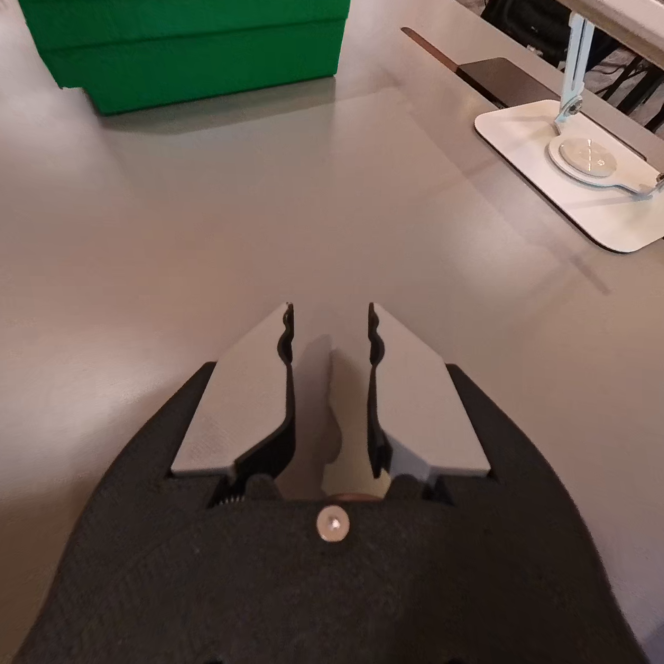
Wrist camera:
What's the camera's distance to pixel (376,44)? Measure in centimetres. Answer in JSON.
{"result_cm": 39.6}
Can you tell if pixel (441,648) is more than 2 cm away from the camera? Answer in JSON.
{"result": true}
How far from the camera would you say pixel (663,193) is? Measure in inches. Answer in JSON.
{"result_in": 12.1}
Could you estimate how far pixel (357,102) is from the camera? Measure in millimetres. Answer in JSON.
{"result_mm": 328}
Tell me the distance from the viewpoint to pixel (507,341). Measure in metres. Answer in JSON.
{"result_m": 0.212}
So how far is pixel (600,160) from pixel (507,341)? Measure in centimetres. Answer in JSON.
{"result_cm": 27.3}
